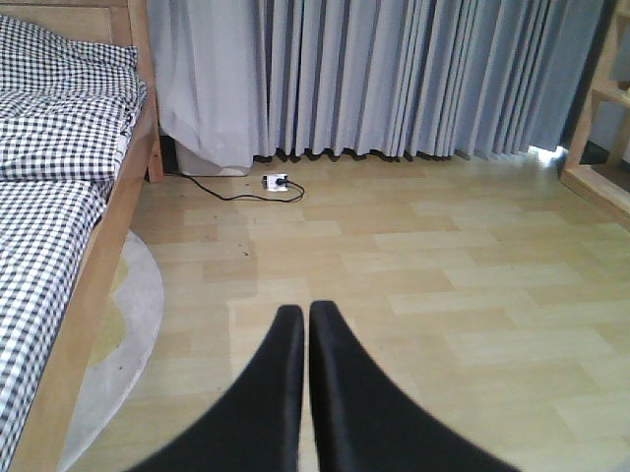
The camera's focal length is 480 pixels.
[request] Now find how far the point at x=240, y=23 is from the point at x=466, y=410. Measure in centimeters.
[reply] Close to 165.3 cm.
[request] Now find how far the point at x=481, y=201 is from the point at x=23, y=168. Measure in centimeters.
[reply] Close to 182.8 cm.
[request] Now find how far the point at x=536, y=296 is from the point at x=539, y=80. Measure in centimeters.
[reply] Close to 135.1 cm.
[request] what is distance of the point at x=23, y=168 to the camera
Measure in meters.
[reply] Roughly 1.107 m from the viewpoint.
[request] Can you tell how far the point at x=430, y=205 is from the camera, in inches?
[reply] 85.7 in, roughly.
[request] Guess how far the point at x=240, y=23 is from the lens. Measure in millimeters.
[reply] About 2025 mm from the camera.
